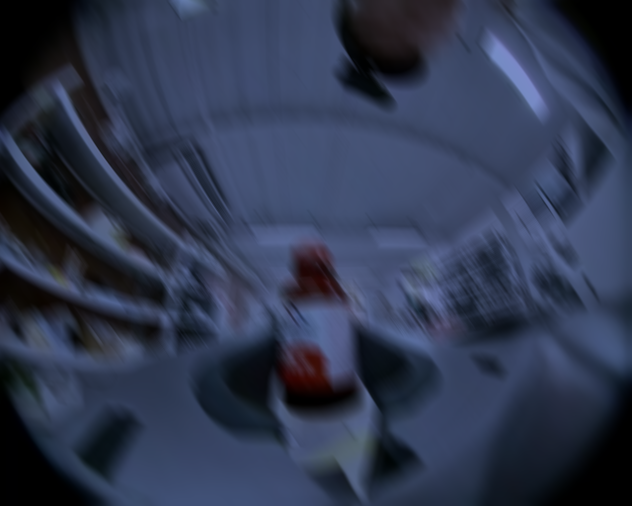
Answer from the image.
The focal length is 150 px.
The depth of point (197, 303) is 1.90 m.
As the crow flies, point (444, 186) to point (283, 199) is 2.57 m.
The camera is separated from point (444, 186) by 1.83 m.
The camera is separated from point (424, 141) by 1.18 m.
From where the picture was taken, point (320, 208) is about 2.38 m away.
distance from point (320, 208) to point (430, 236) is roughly 2.65 m
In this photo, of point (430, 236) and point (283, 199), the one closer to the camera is point (283, 199).
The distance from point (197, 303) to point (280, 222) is 1.97 m.
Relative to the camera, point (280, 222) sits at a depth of 2.68 m.
